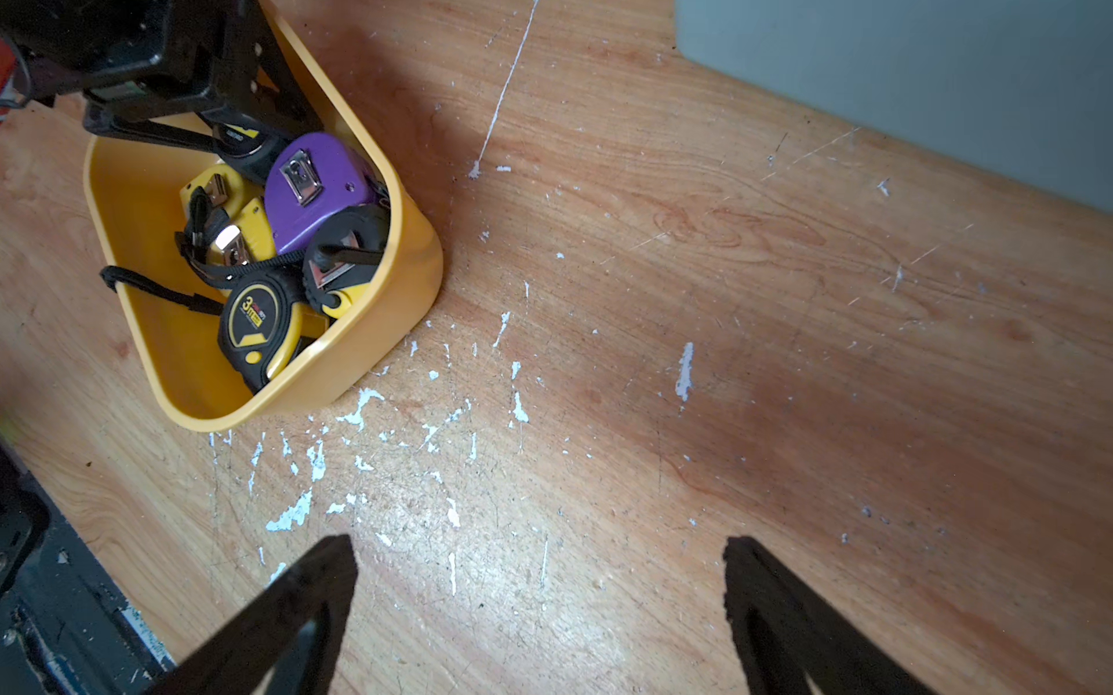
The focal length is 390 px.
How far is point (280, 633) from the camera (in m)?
0.067
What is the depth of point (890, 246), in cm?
18.4
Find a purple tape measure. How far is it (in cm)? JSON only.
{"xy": [322, 179], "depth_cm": 21.8}
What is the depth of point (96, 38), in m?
0.162
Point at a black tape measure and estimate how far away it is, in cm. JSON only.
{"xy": [268, 319], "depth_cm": 21.8}
